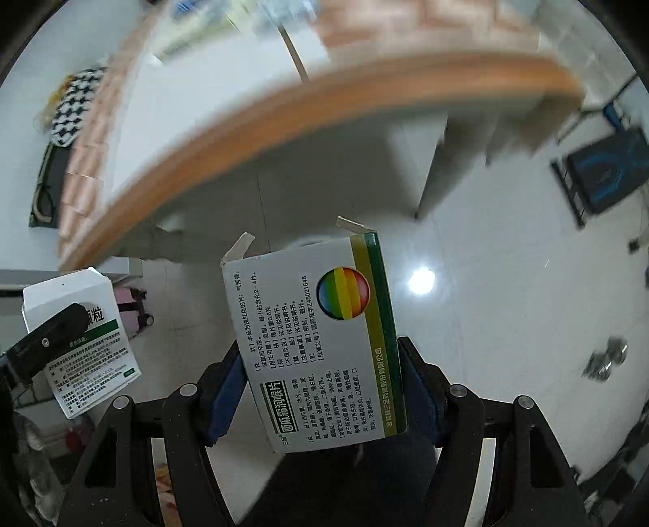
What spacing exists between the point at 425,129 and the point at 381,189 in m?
0.331

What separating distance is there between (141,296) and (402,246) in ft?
4.560

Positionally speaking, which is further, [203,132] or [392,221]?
[392,221]

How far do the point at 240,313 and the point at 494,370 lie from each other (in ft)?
3.398

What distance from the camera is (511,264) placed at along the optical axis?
76.9cm

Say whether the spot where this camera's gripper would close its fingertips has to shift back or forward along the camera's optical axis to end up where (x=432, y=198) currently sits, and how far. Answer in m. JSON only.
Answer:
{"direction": "forward", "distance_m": 0.463}

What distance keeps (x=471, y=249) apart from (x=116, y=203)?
974 millimetres

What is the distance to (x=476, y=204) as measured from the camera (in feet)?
2.644

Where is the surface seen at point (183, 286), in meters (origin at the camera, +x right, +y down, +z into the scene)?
(-0.682, 0.062, 1.081)

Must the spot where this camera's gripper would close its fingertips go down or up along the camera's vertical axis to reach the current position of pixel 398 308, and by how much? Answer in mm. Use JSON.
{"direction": "down", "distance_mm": 85}

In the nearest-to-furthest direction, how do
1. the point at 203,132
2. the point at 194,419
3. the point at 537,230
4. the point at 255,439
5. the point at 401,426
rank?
the point at 194,419
the point at 401,426
the point at 203,132
the point at 537,230
the point at 255,439

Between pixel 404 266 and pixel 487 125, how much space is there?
0.652 metres

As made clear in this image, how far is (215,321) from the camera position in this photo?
3.356ft

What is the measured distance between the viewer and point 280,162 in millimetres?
972

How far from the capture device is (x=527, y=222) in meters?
0.751

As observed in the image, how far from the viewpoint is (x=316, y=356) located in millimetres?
94

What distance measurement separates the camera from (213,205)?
3.445 ft

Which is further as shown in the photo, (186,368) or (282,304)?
(186,368)

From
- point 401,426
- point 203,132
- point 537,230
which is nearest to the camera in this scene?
point 401,426

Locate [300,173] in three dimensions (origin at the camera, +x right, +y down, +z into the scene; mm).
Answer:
(-99, -403, 950)

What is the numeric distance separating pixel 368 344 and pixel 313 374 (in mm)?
25

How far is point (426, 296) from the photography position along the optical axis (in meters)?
0.842

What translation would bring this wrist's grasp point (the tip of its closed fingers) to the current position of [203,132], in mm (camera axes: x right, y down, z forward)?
(-90, -140, 18)

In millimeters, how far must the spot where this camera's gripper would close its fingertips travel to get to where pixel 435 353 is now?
843

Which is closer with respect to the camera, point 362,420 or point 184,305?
point 362,420

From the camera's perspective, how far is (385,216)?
877 mm

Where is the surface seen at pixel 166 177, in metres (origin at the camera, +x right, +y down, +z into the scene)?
(-0.128, -0.078, 0.162)
